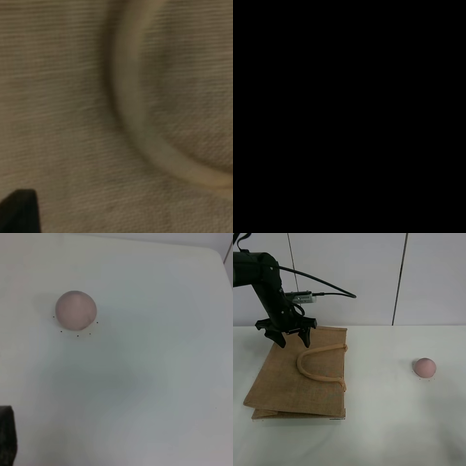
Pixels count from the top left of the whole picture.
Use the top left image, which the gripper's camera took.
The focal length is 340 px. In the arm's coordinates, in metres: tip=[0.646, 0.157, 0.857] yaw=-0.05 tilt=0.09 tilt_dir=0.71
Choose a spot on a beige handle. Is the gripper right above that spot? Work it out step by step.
Beige handle: pixel (127, 109)
Where the gripper would land: (150, 148)
Error right in the picture ≈ -0.011 m
Error up in the picture ≈ 0.017 m
Picture right, in the arm's axes = (cos(yaw), sin(yaw)) = (cos(-0.05), sin(-0.05)) = (0.999, -0.050)
Picture up, in the arm's axes = (-sin(yaw), cos(yaw)) = (0.050, 0.999)
Move = error right * picture right + error up * picture up = -0.011 * (0.999, -0.050) + 0.017 * (0.050, 0.999) = (-0.010, 0.018) m
Target = tip + move = (0.646, 0.157) + (-0.010, 0.018) = (0.636, 0.175) m
Length of the move = sqrt((-0.010)^2 + 0.018^2) = 0.021 m
Lined up (within 0.02 m)? 0.021 >= 0.02, so no
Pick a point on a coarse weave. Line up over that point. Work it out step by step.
Coarse weave: pixel (30, 70)
Where the gripper would land: (150, 148)
Error right in the picture ≈ -0.055 m
Error up in the picture ≈ 0.035 m
Picture right, in the arm's axes = (cos(yaw), sin(yaw)) = (cos(-0.05), sin(-0.05)) = (0.999, -0.050)
Picture up, in the arm's axes = (-sin(yaw), cos(yaw)) = (0.050, 0.999)
Move = error right * picture right + error up * picture up = -0.055 * (0.999, -0.050) + 0.035 * (0.050, 0.999) = (-0.053, 0.038) m
Target = tip + move = (0.646, 0.157) + (-0.053, 0.038) = (0.593, 0.195) m
Length of the move = sqrt((-0.053)^2 + 0.038^2) = 0.065 m
Lined up before moving (within 0.02 m)? 0.065 >= 0.02, so no
